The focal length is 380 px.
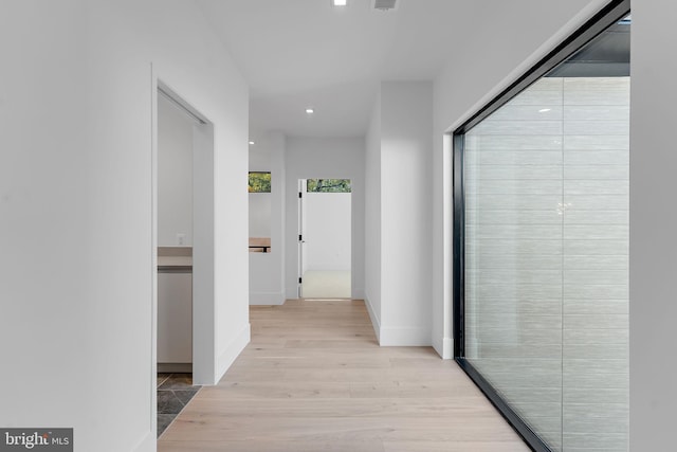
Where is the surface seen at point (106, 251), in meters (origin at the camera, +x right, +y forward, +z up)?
(-0.97, 1.58, -0.11)

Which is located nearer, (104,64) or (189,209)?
(104,64)

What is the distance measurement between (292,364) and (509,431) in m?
1.87

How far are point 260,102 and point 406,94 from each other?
1.80 meters

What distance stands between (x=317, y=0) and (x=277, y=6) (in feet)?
0.92

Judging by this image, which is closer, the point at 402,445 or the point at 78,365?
the point at 78,365

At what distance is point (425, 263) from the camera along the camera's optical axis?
4.05 meters

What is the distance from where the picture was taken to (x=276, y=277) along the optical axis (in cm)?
617

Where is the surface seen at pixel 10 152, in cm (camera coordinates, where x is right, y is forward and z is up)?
(-99, 114, 22)

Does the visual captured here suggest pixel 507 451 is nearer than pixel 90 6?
No

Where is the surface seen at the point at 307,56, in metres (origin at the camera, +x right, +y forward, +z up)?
(-0.28, 3.38, 1.51)

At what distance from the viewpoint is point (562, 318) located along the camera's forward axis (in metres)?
1.93

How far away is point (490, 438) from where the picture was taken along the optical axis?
7.37 ft

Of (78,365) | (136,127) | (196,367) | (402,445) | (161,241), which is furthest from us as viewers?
(161,241)

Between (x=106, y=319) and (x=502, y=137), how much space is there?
8.68ft

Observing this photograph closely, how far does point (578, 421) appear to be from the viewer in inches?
71.2

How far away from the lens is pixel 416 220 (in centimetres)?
406

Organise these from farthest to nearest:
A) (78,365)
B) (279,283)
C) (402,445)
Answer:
(279,283) > (402,445) > (78,365)

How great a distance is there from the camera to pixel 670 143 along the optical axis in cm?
112

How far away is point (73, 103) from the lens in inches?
54.6

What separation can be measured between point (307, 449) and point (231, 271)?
1740 mm

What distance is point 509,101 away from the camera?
260 centimetres

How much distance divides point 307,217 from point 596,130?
9.24 m
